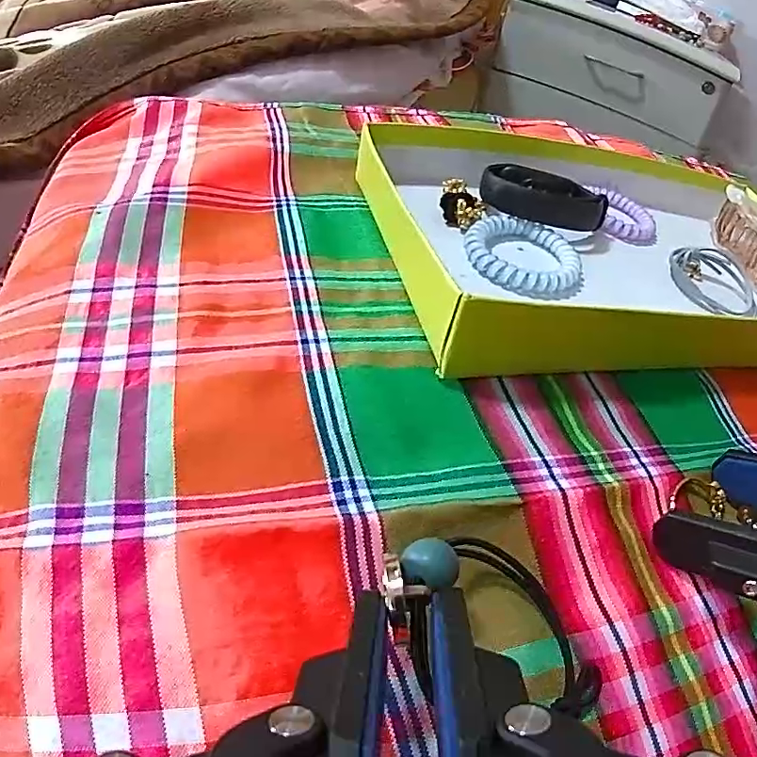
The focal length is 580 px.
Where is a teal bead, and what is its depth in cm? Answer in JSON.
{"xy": [432, 564], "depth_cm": 12.1}
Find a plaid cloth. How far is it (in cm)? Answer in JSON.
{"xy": [207, 410], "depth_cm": 16.4}
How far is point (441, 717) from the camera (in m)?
0.082
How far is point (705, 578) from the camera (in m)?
0.164
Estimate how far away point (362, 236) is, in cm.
23.9
